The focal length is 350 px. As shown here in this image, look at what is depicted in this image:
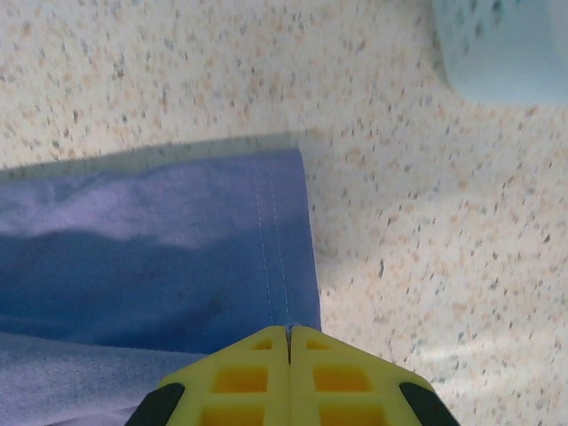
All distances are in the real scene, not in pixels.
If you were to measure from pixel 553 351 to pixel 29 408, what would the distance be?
0.784 ft

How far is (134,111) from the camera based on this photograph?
0.157 metres

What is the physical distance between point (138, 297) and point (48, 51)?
0.117m

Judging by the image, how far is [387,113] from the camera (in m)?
0.164

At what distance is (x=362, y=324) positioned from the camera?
169 mm

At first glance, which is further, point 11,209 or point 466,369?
point 466,369

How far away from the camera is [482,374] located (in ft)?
0.569

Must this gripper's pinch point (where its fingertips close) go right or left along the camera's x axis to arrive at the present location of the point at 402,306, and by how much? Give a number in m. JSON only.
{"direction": "right", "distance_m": 0.056}

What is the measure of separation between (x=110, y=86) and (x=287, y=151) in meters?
0.085

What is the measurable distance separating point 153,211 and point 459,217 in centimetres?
14.5

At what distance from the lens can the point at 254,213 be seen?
159 mm

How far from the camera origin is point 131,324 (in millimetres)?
157

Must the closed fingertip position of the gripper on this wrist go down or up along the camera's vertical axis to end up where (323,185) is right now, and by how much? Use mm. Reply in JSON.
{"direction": "up", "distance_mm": 49}

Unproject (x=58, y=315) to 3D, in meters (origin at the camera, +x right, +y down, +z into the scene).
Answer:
(-0.104, 0.045, 0.157)

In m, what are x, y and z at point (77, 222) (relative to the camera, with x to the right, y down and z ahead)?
(-0.094, 0.003, 0.155)

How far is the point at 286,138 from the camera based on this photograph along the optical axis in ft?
0.530

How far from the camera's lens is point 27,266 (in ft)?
0.508

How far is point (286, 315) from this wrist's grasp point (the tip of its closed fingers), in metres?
0.067

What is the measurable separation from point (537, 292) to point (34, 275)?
0.241m

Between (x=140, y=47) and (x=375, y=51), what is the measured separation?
0.108 meters

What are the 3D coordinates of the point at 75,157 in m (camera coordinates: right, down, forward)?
(-0.095, -0.027, 0.156)

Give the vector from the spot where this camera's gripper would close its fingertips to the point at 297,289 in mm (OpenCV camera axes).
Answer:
(4, -1, 67)

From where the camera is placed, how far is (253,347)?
79mm
